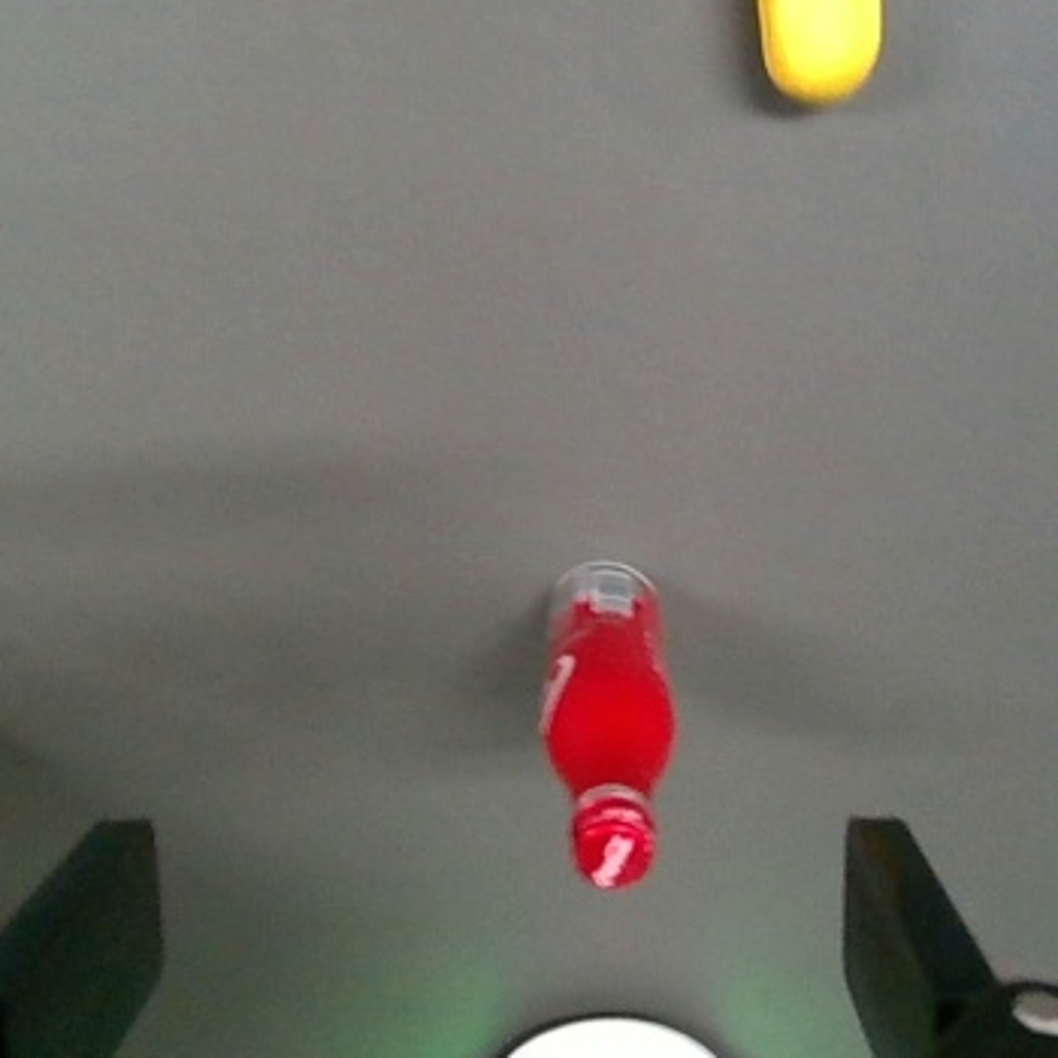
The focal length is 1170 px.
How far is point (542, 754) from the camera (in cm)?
57.3
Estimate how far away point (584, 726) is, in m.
0.41
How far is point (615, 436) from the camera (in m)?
0.53
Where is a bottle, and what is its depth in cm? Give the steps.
Location: (603, 711)
Edge pixels: (542, 725), (672, 725)
Span in pixels = 672 - 542 = 130 px
Real span: about 4.8 cm
Distance from the camera = focal length * real span / span in pixels = 1170 * 4.8 / 130 = 43.2 cm
